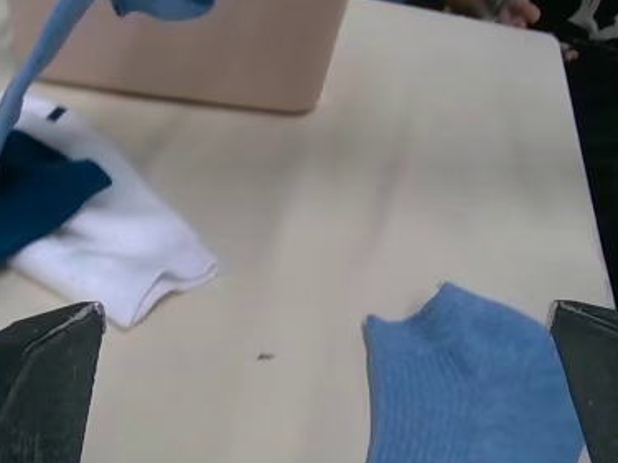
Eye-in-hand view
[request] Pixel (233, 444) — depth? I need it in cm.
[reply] 24.3 cm.
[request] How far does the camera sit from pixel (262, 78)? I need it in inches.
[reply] 17.4 in.
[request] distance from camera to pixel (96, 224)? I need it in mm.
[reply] 321 mm.
